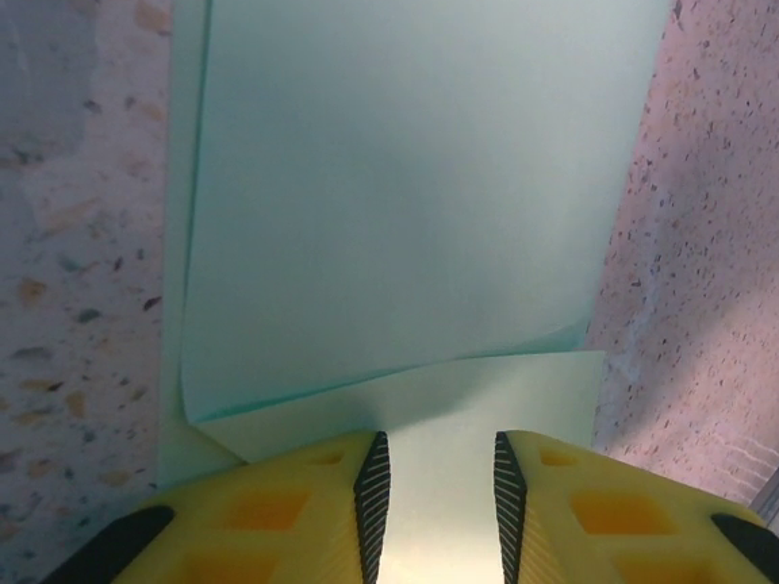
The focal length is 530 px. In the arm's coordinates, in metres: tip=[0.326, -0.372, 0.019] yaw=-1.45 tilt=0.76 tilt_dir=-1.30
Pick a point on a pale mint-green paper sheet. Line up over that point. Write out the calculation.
Pale mint-green paper sheet: pixel (407, 180)
Spot straight below the gripper: (409, 430)
Error right in the image ≈ 0.001 m
Error up in the image ≈ 0.048 m
Image right, in the arm's axes = (cos(yaw), sin(yaw)) = (cos(-1.45), sin(-1.45)) = (0.121, -0.993)
Image up, in the arm's axes = (-sin(yaw), cos(yaw)) = (0.993, 0.121)
Move = error right × image right + error up × image up = 0.001 × (0.121, -0.993) + 0.048 × (0.993, 0.121) = (0.048, 0.005) m
New position = tip + move = (0.326, -0.372) + (0.048, 0.005) = (0.374, -0.367) m
Distance to move = √(0.048² + 0.005²) = 0.048 m
Lined up before moving (within 0.02 m)? 0.048 ≥ 0.02, so no
